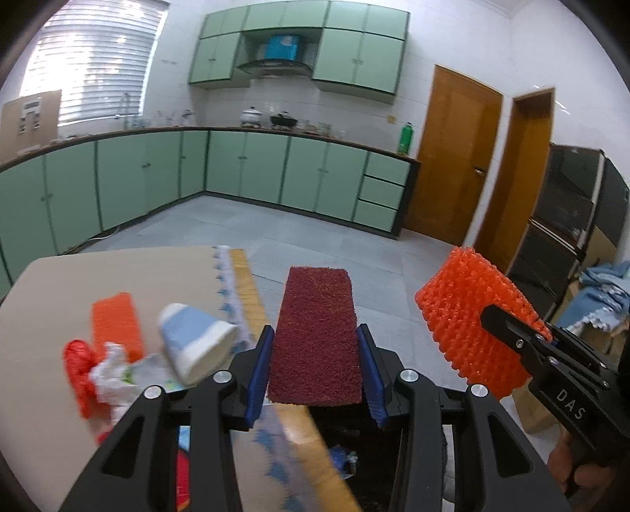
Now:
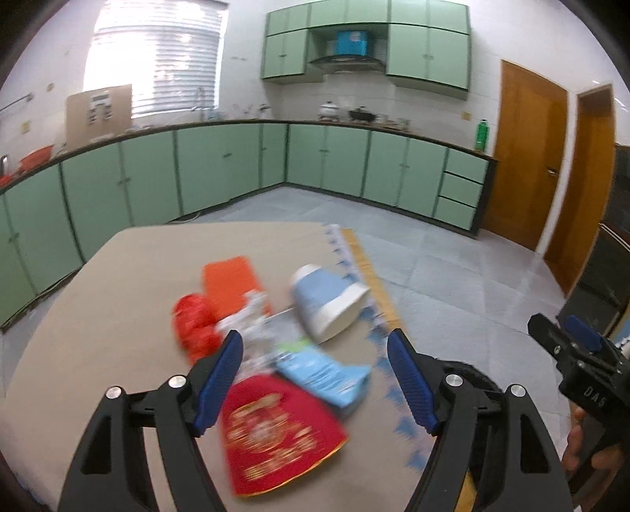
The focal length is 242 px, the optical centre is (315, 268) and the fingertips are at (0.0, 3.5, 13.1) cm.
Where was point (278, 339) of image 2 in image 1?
[142, 386]
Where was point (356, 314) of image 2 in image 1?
[225, 352]
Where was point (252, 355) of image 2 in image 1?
[116, 405]
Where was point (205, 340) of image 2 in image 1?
[83, 388]
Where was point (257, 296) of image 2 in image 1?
[116, 347]
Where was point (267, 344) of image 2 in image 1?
[130, 392]
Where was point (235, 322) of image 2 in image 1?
[100, 372]
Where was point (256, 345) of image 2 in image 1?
[118, 395]
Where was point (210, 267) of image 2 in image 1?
[97, 305]
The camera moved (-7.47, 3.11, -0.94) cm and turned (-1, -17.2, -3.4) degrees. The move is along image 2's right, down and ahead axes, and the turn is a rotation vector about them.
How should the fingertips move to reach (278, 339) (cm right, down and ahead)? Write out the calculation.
Same point in image 1: (142, 386)
Lens distortion: too large to triangulate
Depth ≈ 21.7 cm
Right of the camera ≈ -3.5 cm
Down from the camera ≈ 6.6 cm
From the fingertips = (right, down, depth) - fingertips = (-3.5, 6.6, 21.7) - (0.0, 3.5, 13.1) = (-3.5, 3.1, 8.6) cm
Between the fingers? no
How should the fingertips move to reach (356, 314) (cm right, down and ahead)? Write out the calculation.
Same point in image 1: (225, 352)
Lens distortion: too large to triangulate
Depth ≈ 27.2 cm
Right of the camera ≈ 4.7 cm
Down from the camera ≈ 5.3 cm
From the fingertips = (right, down, depth) - fingertips = (4.7, 5.3, 27.2) - (0.0, 3.5, 13.1) = (4.7, 1.8, 14.1) cm
Between the fingers? no
